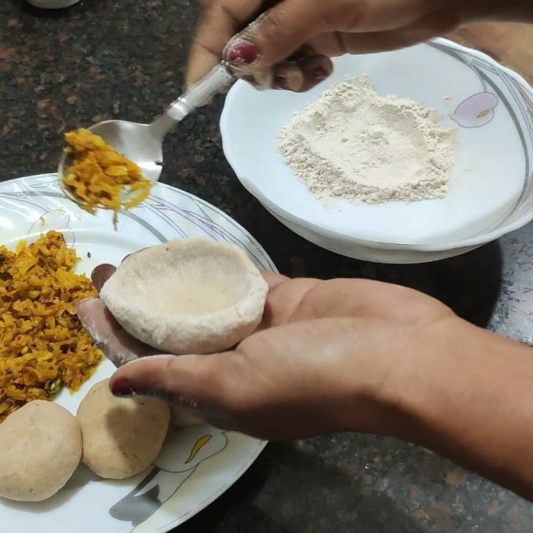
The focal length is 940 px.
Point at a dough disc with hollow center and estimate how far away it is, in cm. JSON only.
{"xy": [188, 296], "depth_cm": 38.4}
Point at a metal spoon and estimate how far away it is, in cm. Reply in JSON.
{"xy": [155, 132], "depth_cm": 44.1}
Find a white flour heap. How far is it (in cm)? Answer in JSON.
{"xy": [369, 146], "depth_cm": 50.4}
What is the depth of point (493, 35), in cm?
59.1
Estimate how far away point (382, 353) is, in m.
0.322
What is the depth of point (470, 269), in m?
0.477
